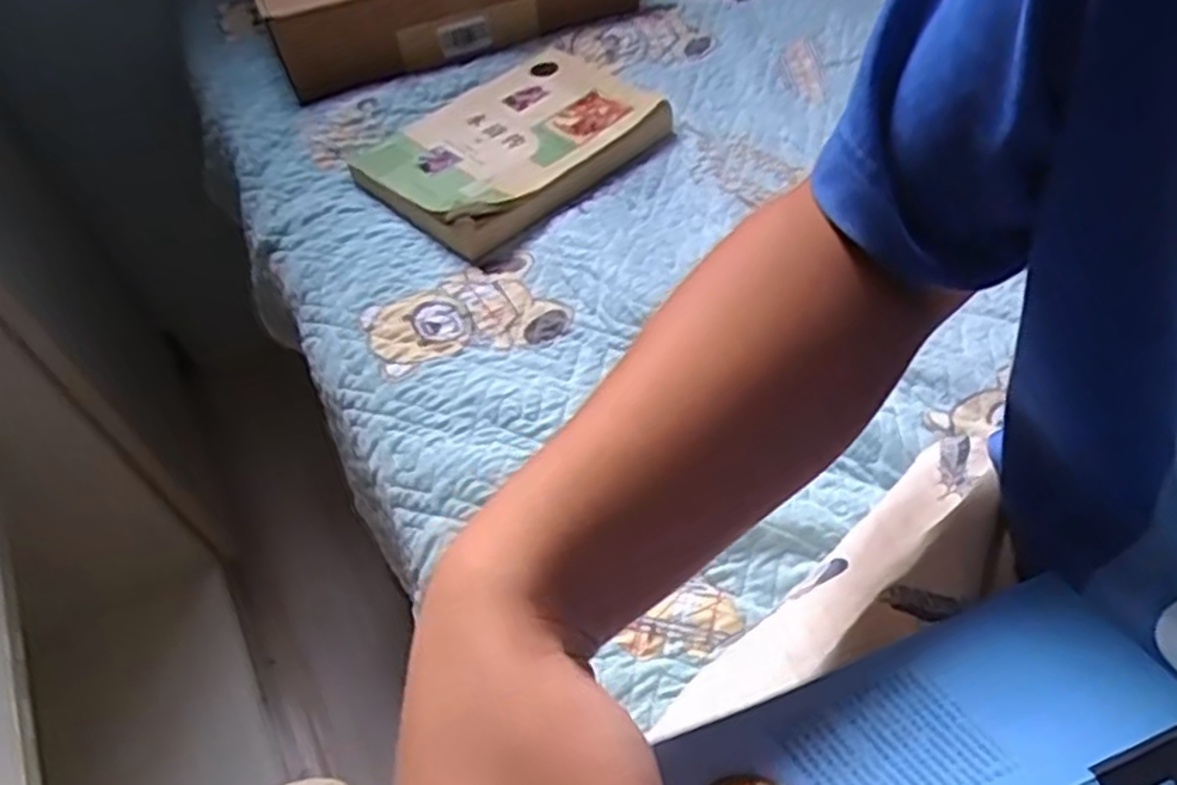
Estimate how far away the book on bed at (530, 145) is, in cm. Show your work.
Opposite edges: (350, 169), (671, 112)
True size ≈ 29.0 cm
Apparent size = √((671 - 350)² + (169 - 112)²) = 326 px
Focal length ≈ 860 px
Depth = focal length · true size / apparent size = 860 · 29.0 / 326 = 76.5 cm
